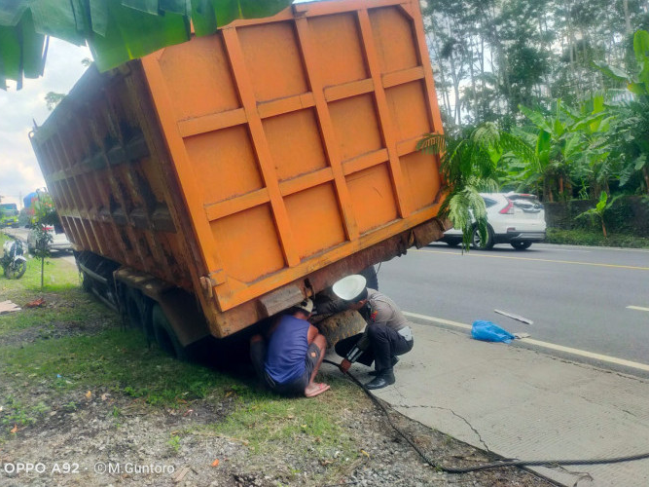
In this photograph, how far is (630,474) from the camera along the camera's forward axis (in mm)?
3418

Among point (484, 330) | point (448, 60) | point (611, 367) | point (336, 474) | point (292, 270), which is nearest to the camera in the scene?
point (336, 474)

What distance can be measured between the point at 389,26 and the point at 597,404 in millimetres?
3618

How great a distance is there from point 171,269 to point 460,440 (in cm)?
289

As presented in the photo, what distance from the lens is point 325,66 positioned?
4.74 metres

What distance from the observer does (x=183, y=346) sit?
5.36 metres

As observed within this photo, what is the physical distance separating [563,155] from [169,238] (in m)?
14.9

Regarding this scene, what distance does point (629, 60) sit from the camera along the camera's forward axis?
18685 mm

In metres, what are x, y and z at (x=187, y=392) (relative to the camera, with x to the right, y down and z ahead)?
(-1.19, 1.29, 4.99)

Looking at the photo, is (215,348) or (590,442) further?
(215,348)

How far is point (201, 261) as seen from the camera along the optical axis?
4.18 meters

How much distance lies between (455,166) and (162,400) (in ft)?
10.9

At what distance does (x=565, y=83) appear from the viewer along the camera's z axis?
34988 mm

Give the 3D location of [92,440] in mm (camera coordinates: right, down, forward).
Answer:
(-1641, 1397, 4066)

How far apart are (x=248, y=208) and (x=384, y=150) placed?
1440mm

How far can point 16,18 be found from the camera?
2.49m

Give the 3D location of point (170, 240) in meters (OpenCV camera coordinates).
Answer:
(-1.32, -0.03, 4.95)

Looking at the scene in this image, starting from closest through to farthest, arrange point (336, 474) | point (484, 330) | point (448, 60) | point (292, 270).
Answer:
point (336, 474)
point (292, 270)
point (484, 330)
point (448, 60)

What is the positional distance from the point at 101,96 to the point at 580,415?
15.8 ft

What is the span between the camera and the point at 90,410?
466cm

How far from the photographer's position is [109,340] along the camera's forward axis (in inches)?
283

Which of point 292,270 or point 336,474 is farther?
point 292,270
